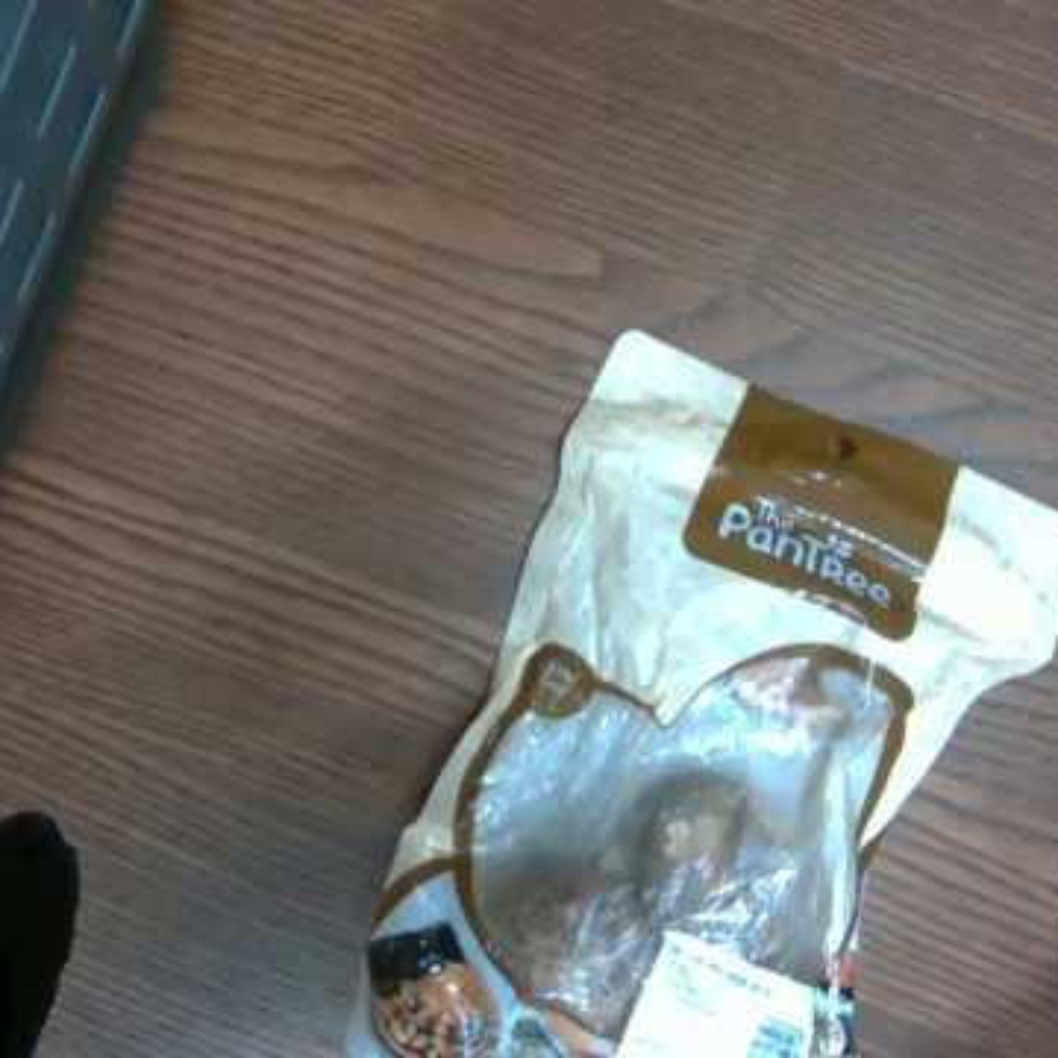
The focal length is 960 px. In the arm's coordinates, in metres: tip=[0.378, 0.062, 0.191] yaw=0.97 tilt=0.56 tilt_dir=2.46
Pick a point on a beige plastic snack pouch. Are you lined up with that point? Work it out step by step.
Beige plastic snack pouch: at (765, 677)
Spot straight below the gripper: (522, 712)
Gap right in the image ≈ 0.069 m
Gap up in the image ≈ 0.012 m
Image right, in the arm's axes = (cos(yaw), sin(yaw)) = (cos(0.97), sin(0.97)) = (0.565, 0.825)
Image up, in the arm's axes = (-sin(yaw), cos(yaw)) = (-0.825, 0.565)
Move = gap right * image right + gap up * image up = 0.069 * (0.565, 0.825) + 0.012 * (-0.825, 0.565) = (0.029, 0.064) m
Goal = tip + move = (0.378, 0.062) + (0.029, 0.064) = (0.407, 0.126) m
Length of the move = sqrt(0.029^2 + 0.064^2) = 0.070 m
Lined up (within 0.02 m)? 0.070 >= 0.02, so no
